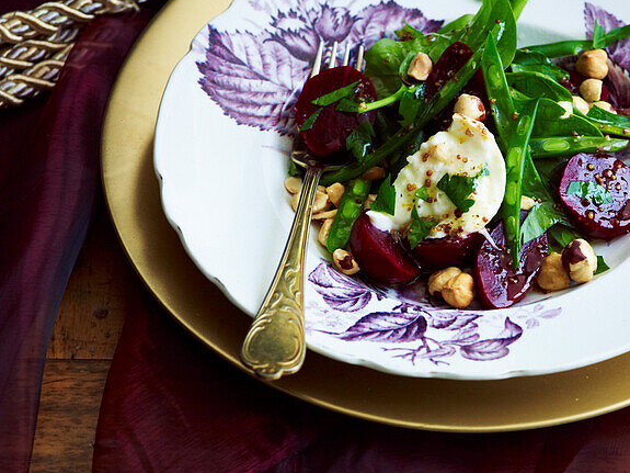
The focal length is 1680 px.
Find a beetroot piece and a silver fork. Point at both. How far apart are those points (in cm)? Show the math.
Beetroot piece: at (328, 115), depth ≈ 77.0 cm
Silver fork: at (288, 281), depth ≈ 70.9 cm
Offset in the image plane ≈ 8.2 cm
Depth offset = 77.0 − 70.9 = 6.1 cm
Distance = √(offset in the image plane² + depth offset²) = √(8.2² + 6.1²) = 10.2 cm
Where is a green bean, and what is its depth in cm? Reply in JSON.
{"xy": [454, 86], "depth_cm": 75.9}
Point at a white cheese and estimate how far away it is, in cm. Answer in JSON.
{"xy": [451, 159], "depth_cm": 74.0}
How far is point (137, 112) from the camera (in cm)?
78.4
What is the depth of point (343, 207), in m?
0.75
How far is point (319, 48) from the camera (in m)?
0.81
